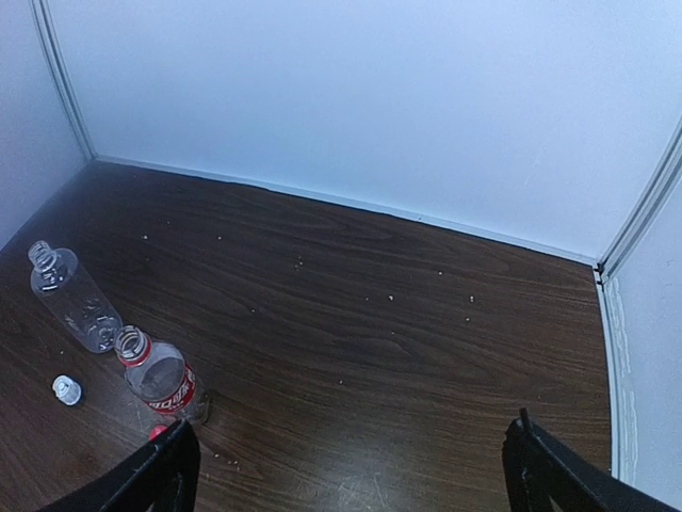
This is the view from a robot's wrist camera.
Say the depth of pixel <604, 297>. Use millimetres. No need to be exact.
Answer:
488 mm
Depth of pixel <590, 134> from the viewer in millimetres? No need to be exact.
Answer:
410 mm
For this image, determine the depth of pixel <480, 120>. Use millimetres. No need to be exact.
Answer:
458 mm
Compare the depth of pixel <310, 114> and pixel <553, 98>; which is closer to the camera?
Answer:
pixel <553, 98>
